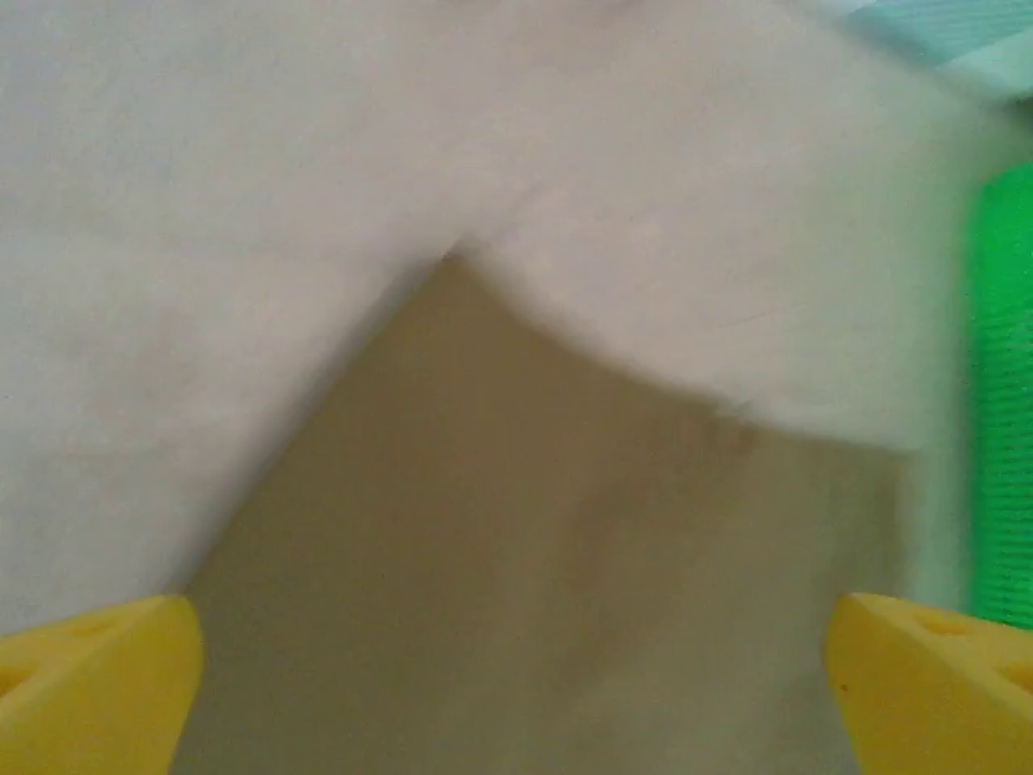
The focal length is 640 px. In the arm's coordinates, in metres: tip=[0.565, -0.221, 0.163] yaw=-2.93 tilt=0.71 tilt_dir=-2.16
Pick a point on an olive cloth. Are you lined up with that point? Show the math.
Olive cloth: pixel (533, 565)
Going straight down, the gripper lands at: (303, 510)
Offset right in the picture ≈ 0.086 m
Offset up in the picture ≈ -0.030 m
Picture right, in the arm's axes = (cos(yaw), sin(yaw)) = (cos(-2.93), sin(-2.93)) = (-0.978, -0.210)
Picture up, in the arm's axes = (-sin(yaw), cos(yaw)) = (0.210, -0.978)
Move = offset right × picture right + offset up × picture up = 0.086 × (-0.978, -0.210) + (-0.030) × (0.210, -0.978) = (-0.090, 0.011) m
New position = tip + move = (0.565, -0.221) + (-0.090, 0.011) = (0.475, -0.210) m
Length of the move = √((-0.090)² + 0.011²) = 0.091 m
Lined up (within 0.02 m)? 0.091 ≥ 0.02, so no
